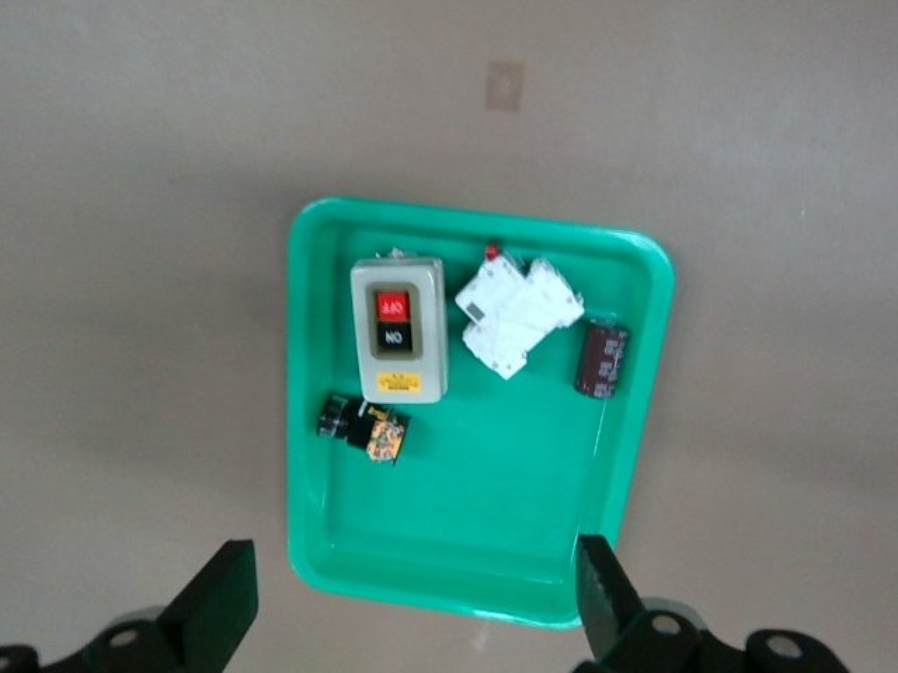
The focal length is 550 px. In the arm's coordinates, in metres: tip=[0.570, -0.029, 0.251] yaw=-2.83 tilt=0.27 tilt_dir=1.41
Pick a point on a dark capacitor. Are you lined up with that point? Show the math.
Dark capacitor: at (602, 361)
Where the gripper would land: (478, 329)
Gap right in the image ≈ 0.086 m
Gap up in the image ≈ -0.024 m
Image right, in the arm's axes = (cos(yaw), sin(yaw)) = (cos(-2.83), sin(-2.83)) = (-0.952, -0.307)
Image up, in the arm's axes = (-sin(yaw), cos(yaw)) = (0.307, -0.952)
Move = gap right * image right + gap up * image up = 0.086 * (-0.952, -0.307) + (-0.024) * (0.307, -0.952) = (-0.089, -0.004) m
New position = tip + move = (0.570, -0.029) + (-0.089, -0.004) = (0.481, -0.033) m
Distance to move = sqrt((-0.089)^2 + (-0.004)^2) = 0.089 m
Lined up (within 0.02 m)? 0.089 >= 0.02, so no
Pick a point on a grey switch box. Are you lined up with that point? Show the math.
Grey switch box: at (399, 331)
Where the gripper would land: (478, 329)
Gap right in the image ≈ -0.051 m
Gap up in the image ≈ 0.003 m
Image right, in the arm's axes = (cos(yaw), sin(yaw)) = (cos(-2.83), sin(-2.83)) = (-0.952, -0.307)
Image up, in the arm's axes = (-sin(yaw), cos(yaw)) = (0.307, -0.952)
Move = gap right * image right + gap up * image up = -0.051 * (-0.952, -0.307) + 0.003 * (0.307, -0.952) = (0.049, 0.013) m
New position = tip + move = (0.570, -0.029) + (0.049, 0.013) = (0.619, -0.016) m
Distance to move = sqrt(0.049^2 + 0.013^2) = 0.051 m
Lined up (within 0.02 m)? 0.051 >= 0.02, so no
